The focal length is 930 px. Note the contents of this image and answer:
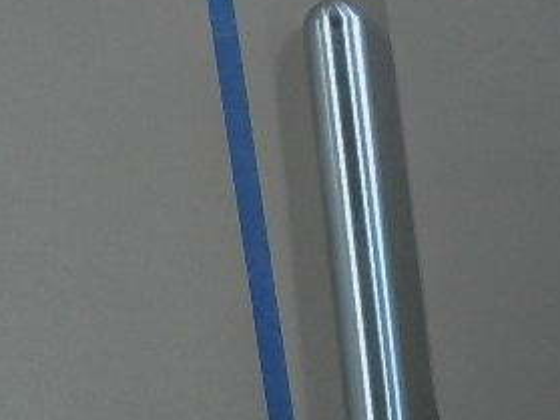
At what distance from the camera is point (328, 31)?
0.350m

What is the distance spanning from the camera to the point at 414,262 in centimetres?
37.2

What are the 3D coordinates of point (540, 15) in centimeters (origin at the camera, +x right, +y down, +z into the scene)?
(10.5, -7.8, 36.5)

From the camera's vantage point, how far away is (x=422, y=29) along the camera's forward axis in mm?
364

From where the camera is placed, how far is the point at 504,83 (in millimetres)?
367

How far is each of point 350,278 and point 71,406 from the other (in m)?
0.118

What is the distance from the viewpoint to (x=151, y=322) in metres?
0.371

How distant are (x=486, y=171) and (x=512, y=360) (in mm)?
77

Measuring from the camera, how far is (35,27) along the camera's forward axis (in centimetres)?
36.0

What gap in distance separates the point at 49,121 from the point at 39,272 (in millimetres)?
58

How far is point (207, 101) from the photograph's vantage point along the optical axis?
1.196 feet

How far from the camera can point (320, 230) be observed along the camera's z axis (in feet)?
1.214

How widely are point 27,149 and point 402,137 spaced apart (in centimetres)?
14.5

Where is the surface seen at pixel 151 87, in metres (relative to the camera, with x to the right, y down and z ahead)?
(-0.050, -0.047, 0.363)

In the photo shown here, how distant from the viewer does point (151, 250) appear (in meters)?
0.369

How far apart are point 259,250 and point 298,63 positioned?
0.245 feet

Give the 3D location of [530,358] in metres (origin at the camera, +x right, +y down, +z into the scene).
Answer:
(0.101, 0.060, 0.377)

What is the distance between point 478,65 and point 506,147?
0.115ft
